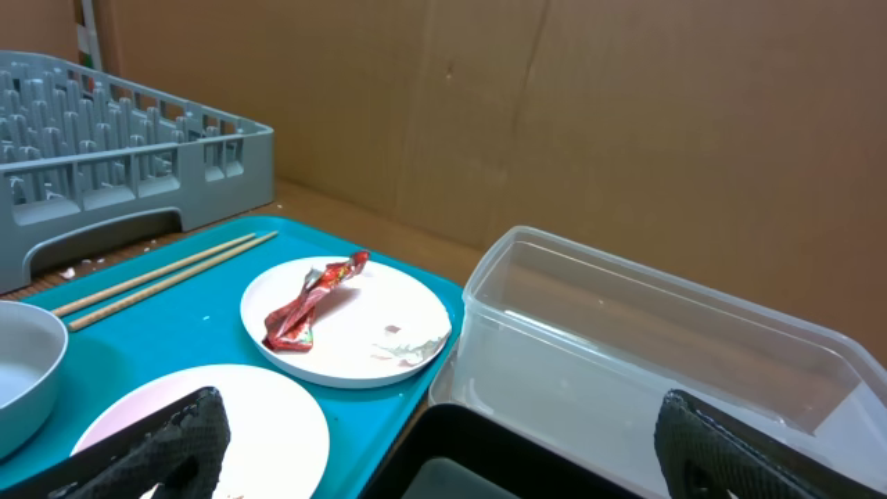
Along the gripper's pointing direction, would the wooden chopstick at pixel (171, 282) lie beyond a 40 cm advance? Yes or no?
No
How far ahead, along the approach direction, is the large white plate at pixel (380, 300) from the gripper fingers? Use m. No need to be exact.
0.33 m
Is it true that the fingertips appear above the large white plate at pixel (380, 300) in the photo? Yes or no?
No
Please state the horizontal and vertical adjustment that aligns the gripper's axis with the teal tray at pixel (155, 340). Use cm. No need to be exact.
Left 22 cm, down 14 cm
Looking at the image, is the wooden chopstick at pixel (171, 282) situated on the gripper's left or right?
Left
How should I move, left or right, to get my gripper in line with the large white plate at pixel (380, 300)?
Left
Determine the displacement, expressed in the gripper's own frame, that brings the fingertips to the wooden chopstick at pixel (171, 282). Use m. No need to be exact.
Left 0.25 m, down 0.13 m, forward 0.29 m
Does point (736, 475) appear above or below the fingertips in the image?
Below
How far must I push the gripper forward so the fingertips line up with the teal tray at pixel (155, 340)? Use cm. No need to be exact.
21 cm
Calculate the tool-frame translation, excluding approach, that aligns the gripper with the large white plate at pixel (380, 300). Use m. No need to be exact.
Left 0.06 m, down 0.17 m
